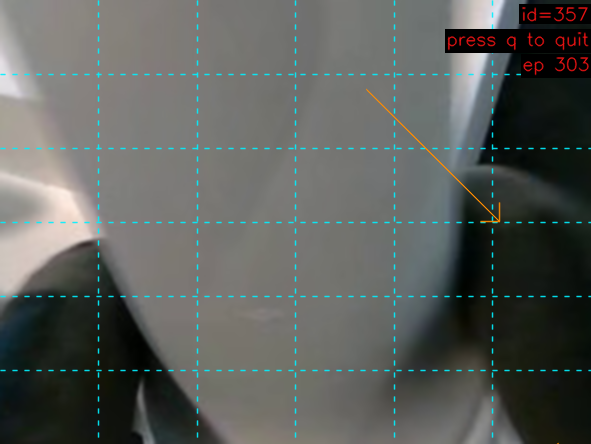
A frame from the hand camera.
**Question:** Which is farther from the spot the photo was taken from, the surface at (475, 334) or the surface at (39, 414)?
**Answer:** the surface at (475, 334)

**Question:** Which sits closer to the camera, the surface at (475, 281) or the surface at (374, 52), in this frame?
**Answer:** the surface at (374, 52)

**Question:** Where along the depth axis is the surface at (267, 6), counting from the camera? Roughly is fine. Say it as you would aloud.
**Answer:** five centimetres

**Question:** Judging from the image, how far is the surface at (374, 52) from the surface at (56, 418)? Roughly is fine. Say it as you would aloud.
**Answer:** four centimetres

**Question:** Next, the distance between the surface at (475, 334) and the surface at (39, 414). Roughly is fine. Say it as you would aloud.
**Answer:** four centimetres

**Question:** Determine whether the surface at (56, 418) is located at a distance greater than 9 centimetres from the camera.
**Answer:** no

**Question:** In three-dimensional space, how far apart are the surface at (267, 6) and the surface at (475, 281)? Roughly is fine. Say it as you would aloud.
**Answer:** four centimetres

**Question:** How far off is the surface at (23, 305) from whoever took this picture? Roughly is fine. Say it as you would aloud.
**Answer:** seven centimetres

